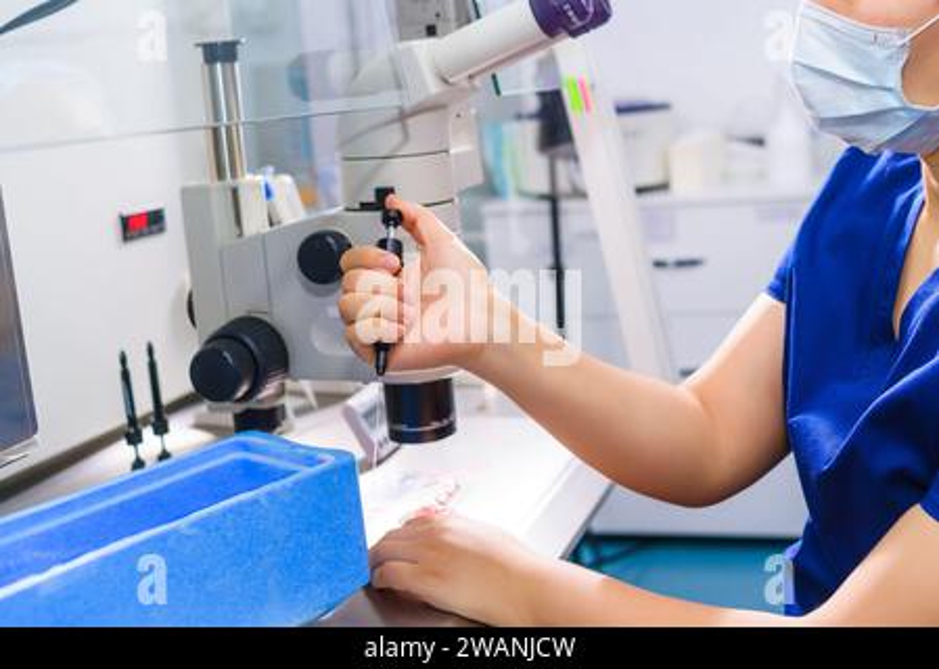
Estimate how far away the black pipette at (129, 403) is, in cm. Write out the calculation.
Edge pixels: (125, 351), (137, 470)
Physical size ≈ 14.3 cm
Size in the image = √((137 − 125)² + (470 − 351)²) = 120 px
Focal length ≈ 1070 px
Distance from the camera = focal length × physical size / size in the image = 1070 × 14.3 / 120 = 127.5 cm
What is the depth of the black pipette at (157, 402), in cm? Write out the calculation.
Edge pixels: (147, 342), (166, 459)
Physical size ≈ 14.6 cm
Size in the image = √((166 − 147)² + (459 − 342)²) = 119 px
Distance from the camera = focal length × physical size / size in the image = 1070 × 14.6 / 119 = 131.3 cm
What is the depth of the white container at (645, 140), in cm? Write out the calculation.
Edge pixels: (643, 100), (661, 189)
Physical size ≈ 25.0 cm
Size in the image = √((661 − 643)² + (189 − 100)²) = 91 px
Distance from the camera = focal length × physical size / size in the image = 1070 × 25.0 / 91 = 294.0 cm
